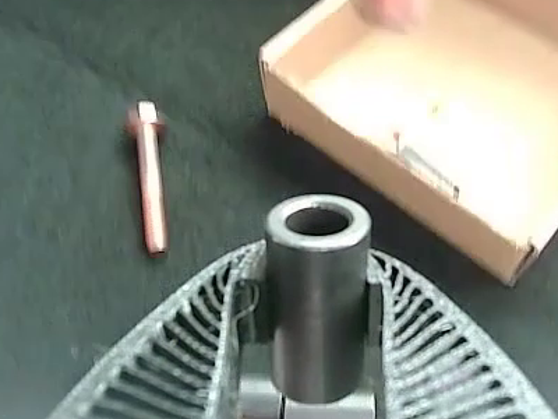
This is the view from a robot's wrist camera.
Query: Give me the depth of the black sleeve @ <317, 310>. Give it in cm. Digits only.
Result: 11.9
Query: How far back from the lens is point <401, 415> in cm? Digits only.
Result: 9.0
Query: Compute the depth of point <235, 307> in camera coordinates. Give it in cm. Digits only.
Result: 11.4
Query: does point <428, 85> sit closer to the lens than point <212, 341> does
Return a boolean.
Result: false
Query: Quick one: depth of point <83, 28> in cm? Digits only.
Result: 37.5
